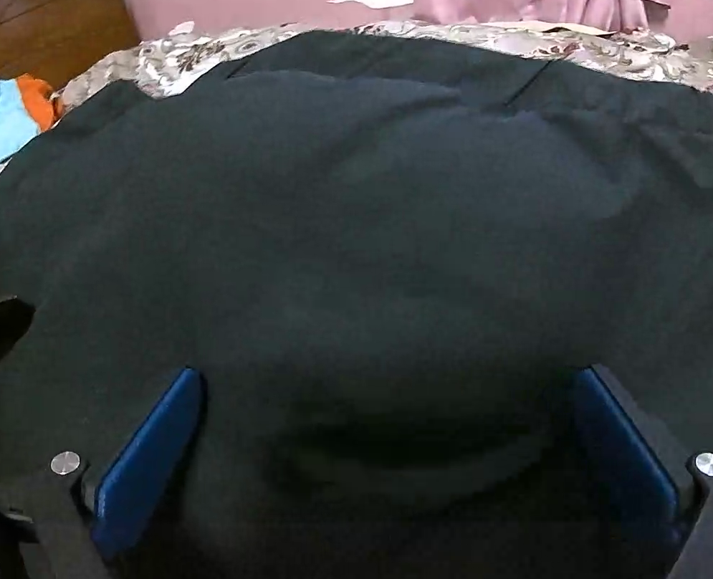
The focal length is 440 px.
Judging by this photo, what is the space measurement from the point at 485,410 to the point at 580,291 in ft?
0.149

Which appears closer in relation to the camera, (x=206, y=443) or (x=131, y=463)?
(x=131, y=463)

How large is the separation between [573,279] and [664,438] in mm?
59

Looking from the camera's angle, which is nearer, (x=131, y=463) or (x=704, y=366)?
(x=131, y=463)

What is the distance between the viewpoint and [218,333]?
4.89 inches

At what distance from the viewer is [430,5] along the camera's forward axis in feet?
3.240

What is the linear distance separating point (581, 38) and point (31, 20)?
1500 mm

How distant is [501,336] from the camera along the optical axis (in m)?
0.111

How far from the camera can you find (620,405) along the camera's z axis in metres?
0.084

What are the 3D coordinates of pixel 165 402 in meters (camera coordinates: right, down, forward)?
(-0.045, 0.028, 0.096)

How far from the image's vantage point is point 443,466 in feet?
0.332

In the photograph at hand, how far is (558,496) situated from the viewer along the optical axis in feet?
0.297

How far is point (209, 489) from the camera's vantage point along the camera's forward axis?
0.097 meters

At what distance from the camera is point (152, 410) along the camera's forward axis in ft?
0.301

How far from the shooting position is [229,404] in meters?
0.112

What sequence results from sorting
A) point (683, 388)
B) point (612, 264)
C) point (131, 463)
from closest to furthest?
point (131, 463) → point (683, 388) → point (612, 264)

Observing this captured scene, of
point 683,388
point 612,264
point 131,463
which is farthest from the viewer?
point 612,264

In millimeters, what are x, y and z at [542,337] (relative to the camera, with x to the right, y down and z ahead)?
(49, 14, 110)

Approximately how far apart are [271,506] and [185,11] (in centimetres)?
161.8

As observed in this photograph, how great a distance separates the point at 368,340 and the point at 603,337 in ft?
0.216

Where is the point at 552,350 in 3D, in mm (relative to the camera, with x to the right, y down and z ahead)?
(51, 17, 109)
